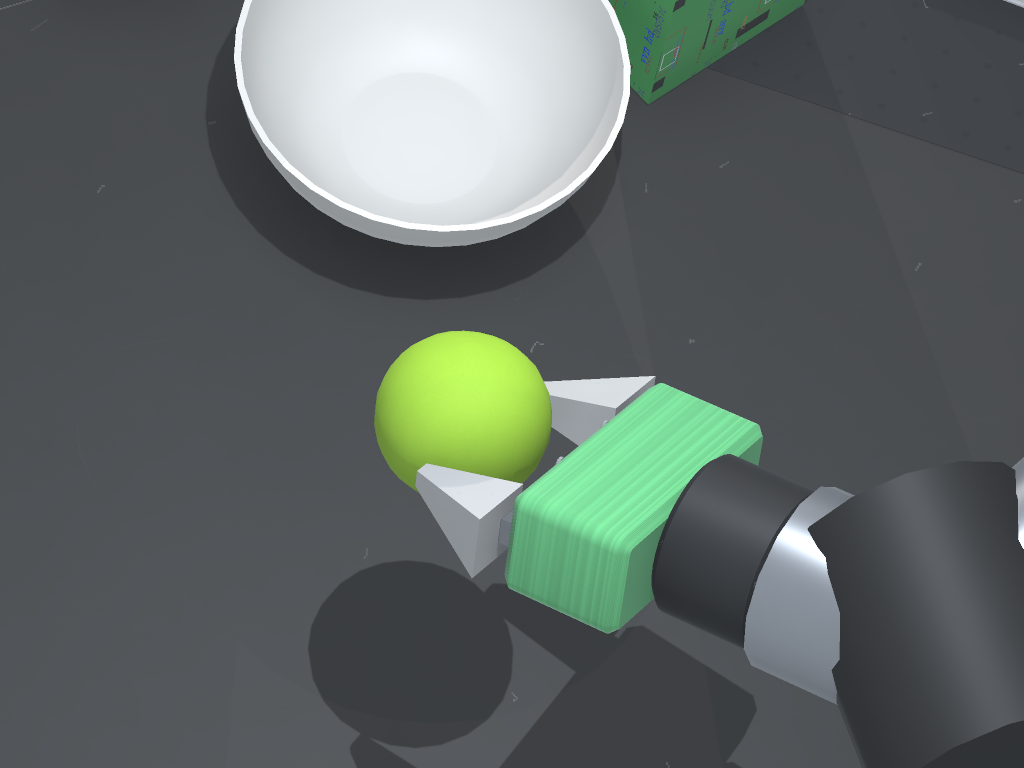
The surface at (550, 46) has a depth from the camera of 6.3 feet.
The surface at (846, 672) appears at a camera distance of 5.1 feet.
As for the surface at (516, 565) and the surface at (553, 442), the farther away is the surface at (553, 442).
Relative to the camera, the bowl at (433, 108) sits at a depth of 6.3 feet.
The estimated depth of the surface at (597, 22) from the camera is 6.3 feet.
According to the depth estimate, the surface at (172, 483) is 6.0 feet from the camera.
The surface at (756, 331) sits 6.2 feet from the camera.
